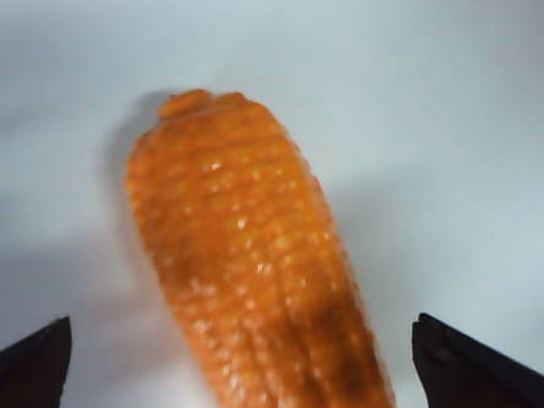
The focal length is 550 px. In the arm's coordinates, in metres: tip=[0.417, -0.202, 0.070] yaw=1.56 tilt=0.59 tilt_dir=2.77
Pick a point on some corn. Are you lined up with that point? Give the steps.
Corn: at (261, 320)
Going straight down, the gripper lands at: (244, 335)
Offset right in the picture ≈ 0.003 m
Offset up in the picture ≈ 0.004 m
Picture right, in the arm's axes = (cos(yaw), sin(yaw)) = (cos(1.56), sin(1.56)) = (0.011, 1.000)
Picture up, in the arm's axes = (-sin(yaw), cos(yaw)) = (-1.000, 0.011)
Move = offset right × picture right + offset up × picture up = 0.003 × (0.011, 1.000) + 0.004 × (-1.000, 0.011) = (-0.004, 0.003) m
Target = tip + move = (0.417, -0.202) + (-0.004, 0.003) = (0.413, -0.199) m
Distance to move = √((-0.004)² + 0.003²) = 0.005 m
Lined up (within 0.02 m)? 0.005 < 0.02, so yes
